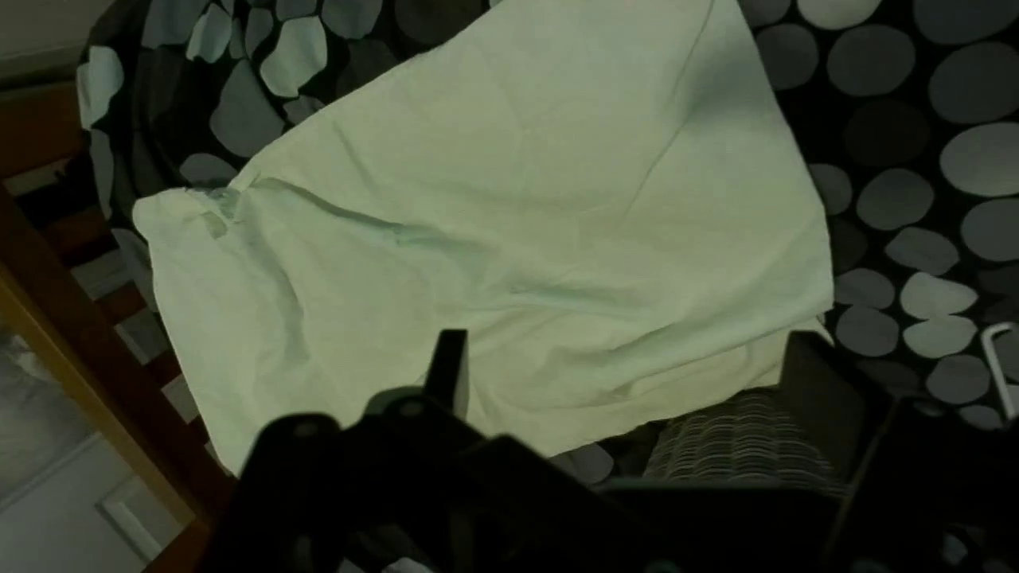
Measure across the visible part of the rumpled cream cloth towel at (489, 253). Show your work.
Physical span ≈ 39.0 cm
Edges: (423, 53), (556, 455)
Apparent span = √((556 − 423)² + (455 − 53)²) = 423 px
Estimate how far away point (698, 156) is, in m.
0.386
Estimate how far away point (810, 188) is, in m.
0.370
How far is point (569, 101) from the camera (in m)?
0.407
